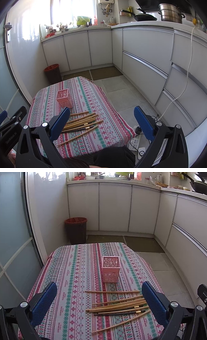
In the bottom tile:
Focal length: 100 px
* **Euclidean distance the striped patterned cloth at <72, 278> to the pink perforated holder at <111, 269>:** 7.9 in.
* **the striped patterned cloth at <72, 278> camera range:** 19.2 in.
* **distance camera to the pink perforated holder at <111, 269>:** 16.5 in.
* **spatial distance the spot at pixel <63, 307> to the spot at pixel <160, 329>:** 15.2 in.
* **nearer of the spot at pixel <160, 329> and the spot at pixel <188, 243>:** The spot at pixel <160, 329>.
* **viewer distance to the spot at pixel <73, 195>:** 44.3 in.
* **distant one of the spot at pixel <60, 214>, the spot at pixel <89, 238>:** The spot at pixel <89, 238>.
